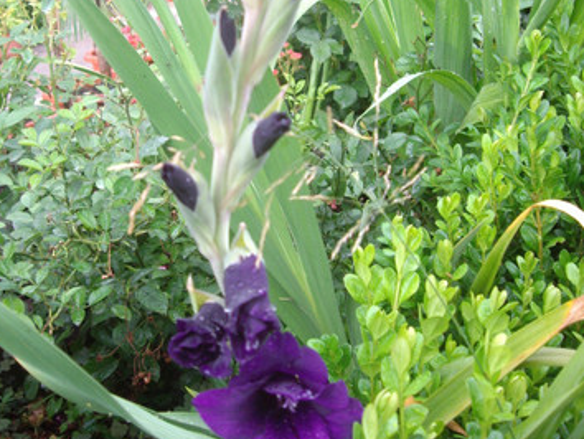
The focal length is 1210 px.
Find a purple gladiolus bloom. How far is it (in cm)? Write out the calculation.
Position in the image: (281, 416)
Endpoints: (200, 413), (360, 416)
Apparent size = sqrt((360 - 200)**2 + (416 - 413)**2) = 160 px
True size ~ 9.7 cm
Depth = focal length * true size / apparent size = 1210 * 9.7 / 160 = 73.4 cm
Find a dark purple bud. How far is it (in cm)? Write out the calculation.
Position in the image: (249, 307)
Endpoints: (246, 258), (251, 355)
Apparent size = sqrt((251 - 246)**2 + (355 - 258)**2) = 97 px
True size ~ 5.6 cm
Depth = focal length * true size / apparent size = 1210 * 5.6 / 97 = 69.9 cm
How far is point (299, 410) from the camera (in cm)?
74.2
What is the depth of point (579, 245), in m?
1.102
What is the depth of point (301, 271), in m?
1.099
